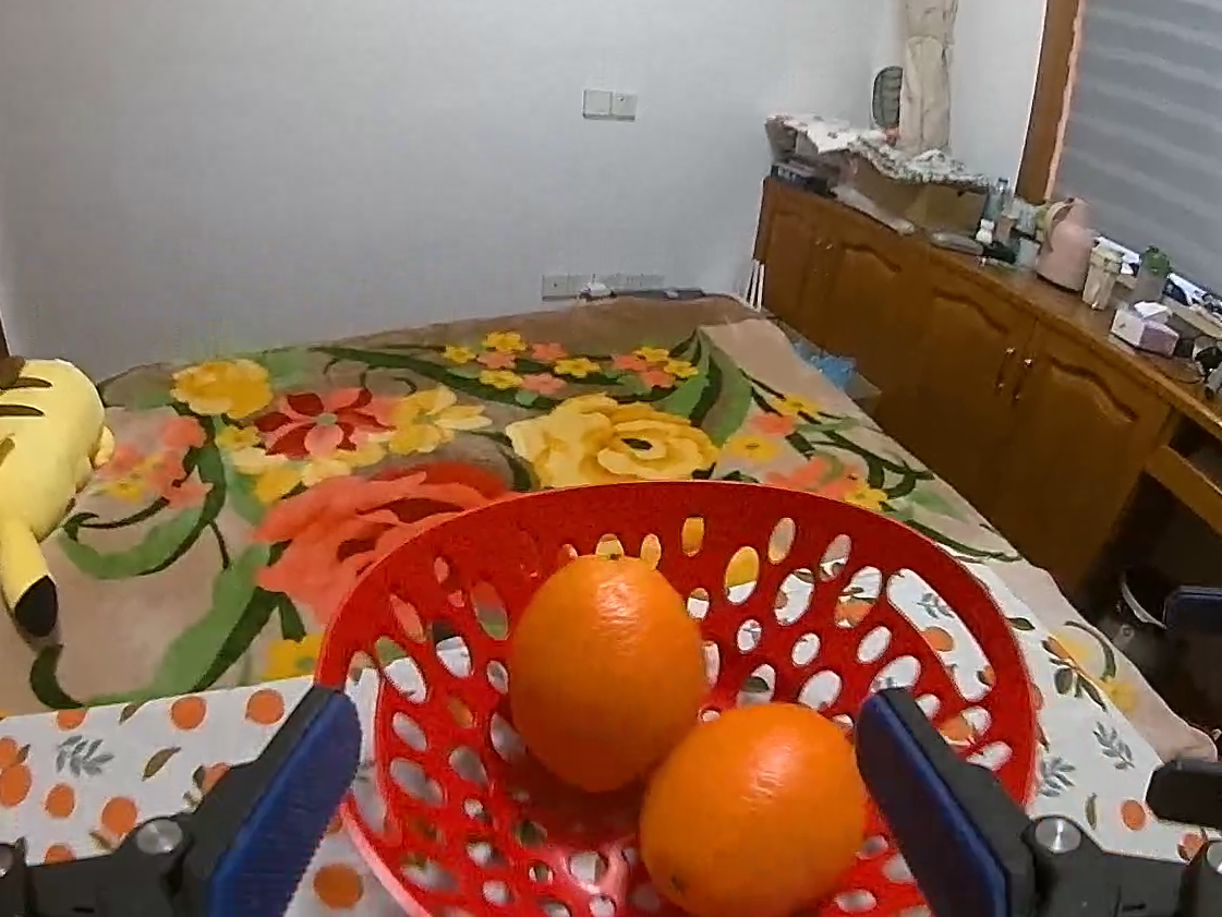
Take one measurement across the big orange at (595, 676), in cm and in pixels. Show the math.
Physical size ≈ 8.1 cm
Endpoints: (526, 746), (678, 594)
Apparent size = √((678 - 526)² + (746 - 594)²) = 215 px
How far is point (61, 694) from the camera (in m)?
0.494
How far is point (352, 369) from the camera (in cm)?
114.7
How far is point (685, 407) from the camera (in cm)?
114.8
